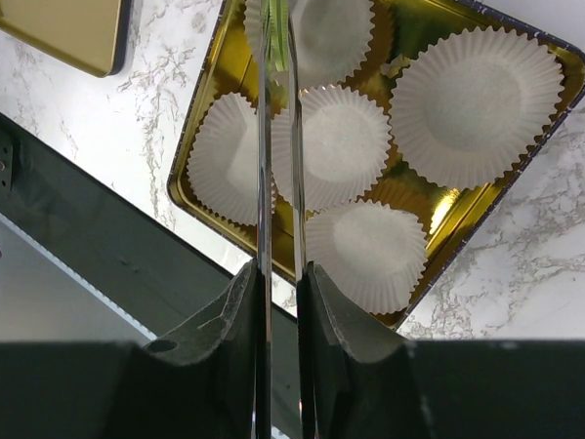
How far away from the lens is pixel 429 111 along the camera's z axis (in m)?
0.193

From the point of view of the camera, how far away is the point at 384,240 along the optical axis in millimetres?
224

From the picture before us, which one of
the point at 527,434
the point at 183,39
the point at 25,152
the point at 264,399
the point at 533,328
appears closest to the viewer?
the point at 527,434

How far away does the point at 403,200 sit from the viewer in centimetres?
21.3

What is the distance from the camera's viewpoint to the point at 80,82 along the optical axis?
328mm

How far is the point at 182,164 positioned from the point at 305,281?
0.503 ft

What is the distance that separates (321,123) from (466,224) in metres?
0.094

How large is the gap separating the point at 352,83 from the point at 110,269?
1.003ft

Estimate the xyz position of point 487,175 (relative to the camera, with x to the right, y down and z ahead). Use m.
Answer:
(0.097, -0.022, 0.189)

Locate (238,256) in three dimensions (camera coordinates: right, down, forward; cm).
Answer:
(-4.4, 3.0, 31.5)

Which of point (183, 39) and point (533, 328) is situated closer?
point (533, 328)

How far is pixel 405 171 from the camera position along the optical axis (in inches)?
8.20

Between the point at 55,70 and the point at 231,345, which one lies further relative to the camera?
the point at 55,70

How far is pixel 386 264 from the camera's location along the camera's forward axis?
229 millimetres

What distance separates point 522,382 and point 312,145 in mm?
197

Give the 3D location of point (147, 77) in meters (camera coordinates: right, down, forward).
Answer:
(-0.114, -0.112, 0.297)

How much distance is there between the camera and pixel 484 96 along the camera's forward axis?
182 mm

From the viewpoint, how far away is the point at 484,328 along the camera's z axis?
0.816 ft

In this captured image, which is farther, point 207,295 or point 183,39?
point 207,295

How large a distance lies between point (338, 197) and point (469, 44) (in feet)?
0.329

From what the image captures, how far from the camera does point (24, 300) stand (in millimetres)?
475

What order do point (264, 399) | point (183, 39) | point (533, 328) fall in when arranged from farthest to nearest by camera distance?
point (183, 39), point (533, 328), point (264, 399)

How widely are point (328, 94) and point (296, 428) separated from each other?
0.290m
